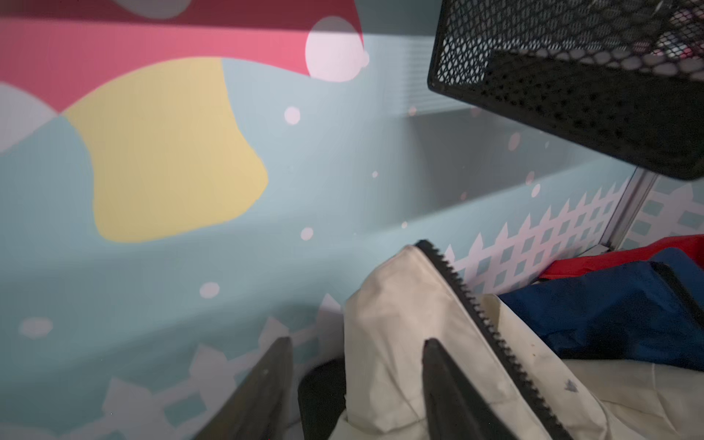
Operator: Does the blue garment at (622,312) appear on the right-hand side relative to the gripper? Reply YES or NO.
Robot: YES.
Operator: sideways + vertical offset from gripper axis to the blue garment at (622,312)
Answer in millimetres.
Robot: Go 267 mm right and 106 mm down.
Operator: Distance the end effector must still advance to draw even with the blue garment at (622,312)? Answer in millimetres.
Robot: The blue garment at (622,312): 115 mm.
